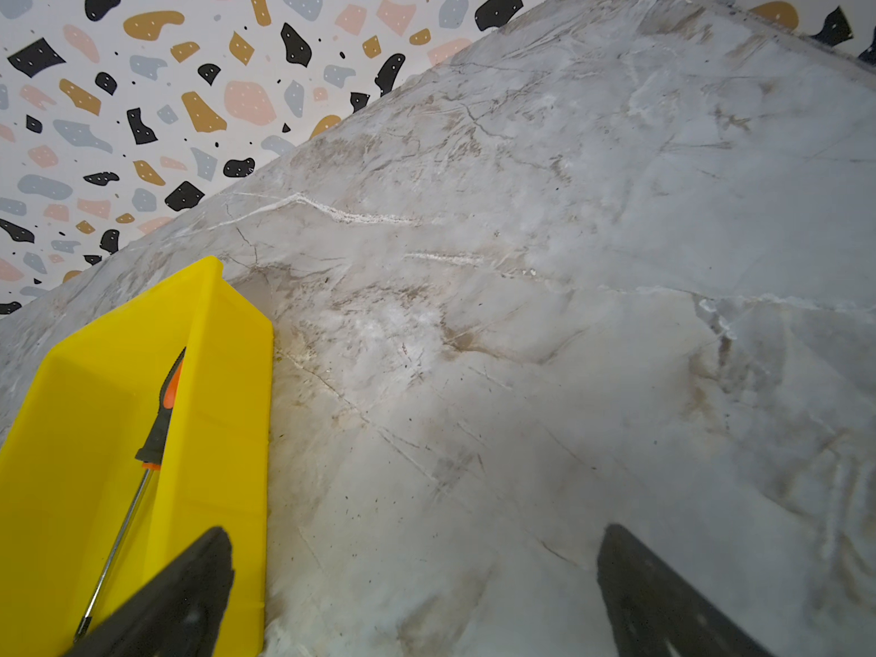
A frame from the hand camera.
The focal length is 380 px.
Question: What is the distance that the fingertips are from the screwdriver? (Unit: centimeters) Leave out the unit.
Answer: 27

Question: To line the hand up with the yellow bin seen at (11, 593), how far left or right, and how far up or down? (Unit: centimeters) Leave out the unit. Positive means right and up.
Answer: (-25, -16)

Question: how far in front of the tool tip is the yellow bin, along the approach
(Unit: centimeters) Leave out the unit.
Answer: 8

